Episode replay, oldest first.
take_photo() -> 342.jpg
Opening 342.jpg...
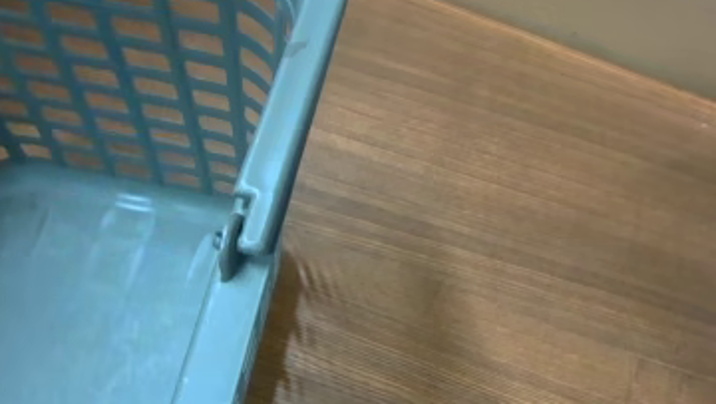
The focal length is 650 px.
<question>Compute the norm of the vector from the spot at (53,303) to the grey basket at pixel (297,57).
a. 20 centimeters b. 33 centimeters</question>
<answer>b.</answer>
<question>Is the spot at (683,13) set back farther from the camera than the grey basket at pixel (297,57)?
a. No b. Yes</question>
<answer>b.</answer>
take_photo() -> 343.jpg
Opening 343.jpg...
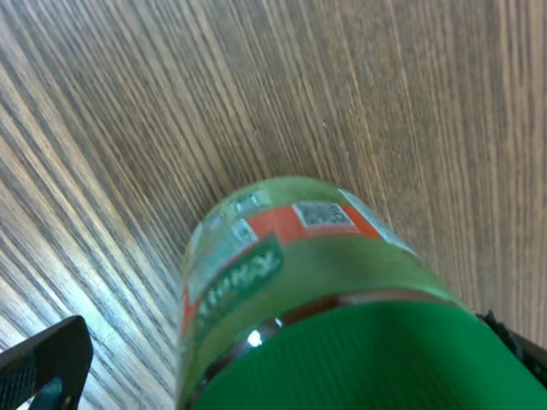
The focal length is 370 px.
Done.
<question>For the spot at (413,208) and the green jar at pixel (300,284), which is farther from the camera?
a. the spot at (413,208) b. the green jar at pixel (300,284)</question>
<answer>a.</answer>
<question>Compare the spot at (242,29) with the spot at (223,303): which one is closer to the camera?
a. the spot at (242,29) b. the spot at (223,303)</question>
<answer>b.</answer>
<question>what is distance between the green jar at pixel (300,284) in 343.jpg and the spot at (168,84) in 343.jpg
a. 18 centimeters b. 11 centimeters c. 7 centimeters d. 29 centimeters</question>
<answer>c.</answer>
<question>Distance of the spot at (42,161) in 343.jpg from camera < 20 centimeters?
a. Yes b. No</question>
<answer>a.</answer>
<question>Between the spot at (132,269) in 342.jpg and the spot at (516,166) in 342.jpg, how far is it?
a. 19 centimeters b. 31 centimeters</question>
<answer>b.</answer>
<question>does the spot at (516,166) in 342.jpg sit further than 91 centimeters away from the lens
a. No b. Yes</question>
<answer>a.</answer>
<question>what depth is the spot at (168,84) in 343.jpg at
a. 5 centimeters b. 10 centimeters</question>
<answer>b.</answer>
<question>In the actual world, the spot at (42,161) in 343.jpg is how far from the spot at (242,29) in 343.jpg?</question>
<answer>6 centimeters</answer>
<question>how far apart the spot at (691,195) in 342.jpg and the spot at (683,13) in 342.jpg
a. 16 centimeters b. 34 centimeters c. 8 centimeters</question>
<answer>a.</answer>
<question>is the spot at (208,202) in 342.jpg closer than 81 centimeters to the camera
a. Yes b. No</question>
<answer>a.</answer>
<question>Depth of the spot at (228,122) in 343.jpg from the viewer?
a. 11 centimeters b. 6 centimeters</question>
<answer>a.</answer>
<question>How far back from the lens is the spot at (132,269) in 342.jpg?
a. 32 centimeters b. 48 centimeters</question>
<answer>b.</answer>
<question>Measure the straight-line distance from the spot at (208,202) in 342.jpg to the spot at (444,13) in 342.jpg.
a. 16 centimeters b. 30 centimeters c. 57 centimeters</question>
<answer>b.</answer>
